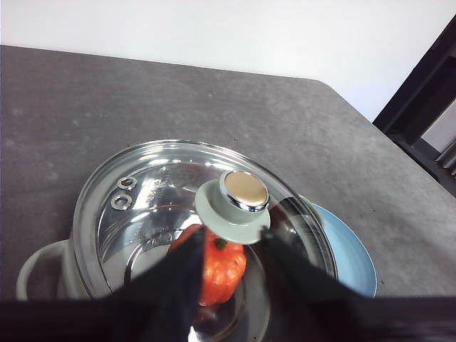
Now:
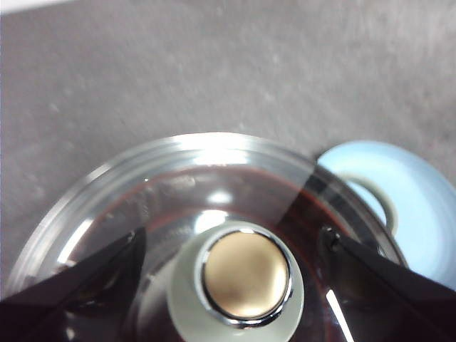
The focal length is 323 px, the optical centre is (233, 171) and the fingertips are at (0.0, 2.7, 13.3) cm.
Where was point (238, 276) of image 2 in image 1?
[242, 188]
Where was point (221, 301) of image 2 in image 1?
[234, 195]
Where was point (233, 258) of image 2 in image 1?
[240, 181]
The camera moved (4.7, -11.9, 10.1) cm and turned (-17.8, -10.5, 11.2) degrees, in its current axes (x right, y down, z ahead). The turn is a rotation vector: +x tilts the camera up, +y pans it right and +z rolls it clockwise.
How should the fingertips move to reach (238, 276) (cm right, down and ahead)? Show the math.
Same point in image 1: (242, 188)
Lens distortion: small
With the camera's turn undone = (242, 188) rotated by (17.8, 10.5, -11.2) degrees = (297, 77)
Parallax in y = 77 - 276 = -199 px
Pixels from centre = 77 - 171 = -94 px
Depth = (focal length · move down - pixels from centre · move ahead) / parallax = (323 · (-11.9) - (-94) · 10.1) / (-199) = (-3843.7 - (-949.4)) / (-199) = -2894.3 / (-199) = 14.5 cm
Right of the camera = (x - centre x) · depth / focal length = (238 - 233) · 14.5 / 323 = 0.2 cm
Down from the camera = (y - centre y) · depth / focal length = (276 - 171) · 14.5 / 323 = 4.7 cm
Offset = (right, down, depth) - fingertips = (0.2, 4.7, 14.5) - (0.0, 2.7, 13.3) = (0.2, 2.0, 1.2) cm
Between the fingers? no
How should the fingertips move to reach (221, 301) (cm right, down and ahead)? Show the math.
Same point in image 1: (234, 195)
Lens distortion: small
With the camera's turn undone = (234, 195) rotated by (17.8, 10.5, -11.2) degrees = (290, 86)
Parallax in y = 86 - 301 = -215 px
Pixels from centre = 86 - 171 = -85 px
Depth = (focal length · move down - pixels from centre · move ahead) / parallax = (323 · (-11.9) - (-85) · 10.1) / (-215) = (-3843.7 - (-858.5)) / (-215) = -2985.2 / (-215) = 13.9 cm
Right of the camera = (x - centre x) · depth / focal length = (221 - 233) · 13.9 / 323 = -0.5 cm
Down from the camera = (y - centre y) · depth / focal length = (301 - 171) · 13.9 / 323 = 5.6 cm
Offset = (right, down, depth) - fingertips = (-0.5, 5.6, 13.9) - (0.0, 2.7, 13.3) = (-0.5, 2.9, 0.6) cm
Between the fingers? no
